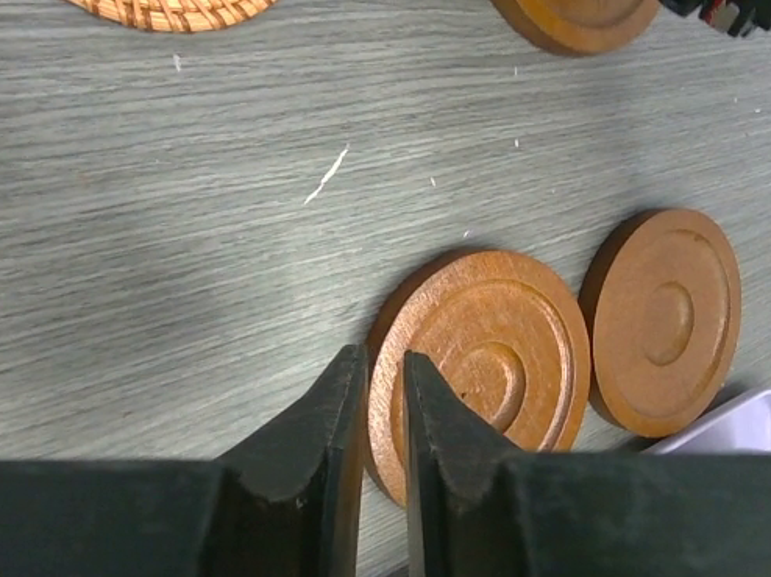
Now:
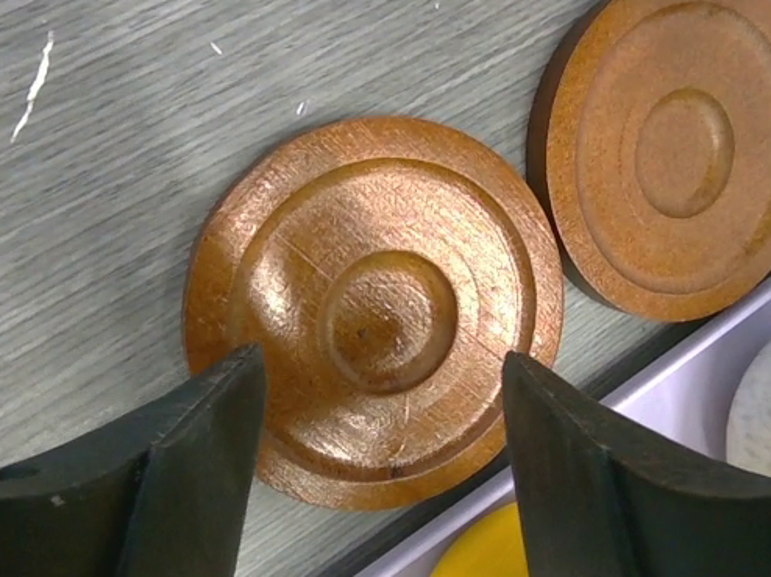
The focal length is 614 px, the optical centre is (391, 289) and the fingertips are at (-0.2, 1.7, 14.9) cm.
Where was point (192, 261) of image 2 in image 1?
[380, 317]
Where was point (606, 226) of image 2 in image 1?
[617, 359]
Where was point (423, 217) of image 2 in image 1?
[522, 325]
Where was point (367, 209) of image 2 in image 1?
[493, 311]
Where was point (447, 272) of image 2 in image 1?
[526, 365]
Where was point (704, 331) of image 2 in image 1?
[657, 447]
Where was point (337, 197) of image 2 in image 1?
[480, 298]
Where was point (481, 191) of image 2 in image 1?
[559, 317]
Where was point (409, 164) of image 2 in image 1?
[525, 288]
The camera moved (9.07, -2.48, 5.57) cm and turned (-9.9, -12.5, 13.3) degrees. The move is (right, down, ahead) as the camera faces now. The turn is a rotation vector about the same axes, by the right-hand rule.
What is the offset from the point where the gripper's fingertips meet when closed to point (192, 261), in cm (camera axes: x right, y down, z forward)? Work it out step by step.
Match in image 1: (380, 317)
Lens distortion: small
With the camera's turn undone = (380, 317) rotated by (9.9, 12.5, -13.3) degrees = (510, 196)
Parallax in x = 510 - 192 = 318 px
Pixels from centre = 510 - 391 = 119 px
Depth = (focal length * move right - pixels from centre * move ahead) / parallax = (614 * 9.07 - 119 * 5.57) / 318 = (5568.98 - 662.83) / 318 = 4906.15 / 318 = 15.4 cm
Right of the camera = (x - centre x) * depth / focal length = (192 - 391) * 15.4 / 614 = -5.0 cm
Down from the camera = (y - centre y) * depth / focal length = (261 - 289) * 15.4 / 614 = -0.7 cm
Offset = (right, down, depth) - fingertips = (-5.0, -0.7, 15.4) - (-0.2, 1.7, 14.9) = (-4.8, -2.4, 0.5) cm
Would the fingertips close on that exact spot? no
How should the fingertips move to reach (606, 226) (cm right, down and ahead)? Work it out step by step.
Match in image 1: (617, 359)
Lens distortion: small
With the camera's turn undone = (617, 359) rotated by (9.9, 12.5, -13.3) degrees = (784, 178)
Parallax in x = 784 - 606 = 178 px
Pixels from centre = 784 - 391 = 393 px
Depth = (focal length * move right - pixels from centre * move ahead) / parallax = (614 * 9.07 - 393 * 5.57) / 178 = (5568.98 - 2189.01) / 178 = 3379.97 / 178 = 19.0 cm
Right of the camera = (x - centre x) * depth / focal length = (606 - 391) * 19.0 / 614 = 6.7 cm
Down from the camera = (y - centre y) * depth / focal length = (226 - 289) * 19.0 / 614 = -1.9 cm
Offset = (right, down, depth) - fingertips = (6.7, -1.9, 19.0) - (-0.2, 1.7, 14.9) = (6.9, -3.6, 4.1) cm
Would the fingertips close on that exact spot? no
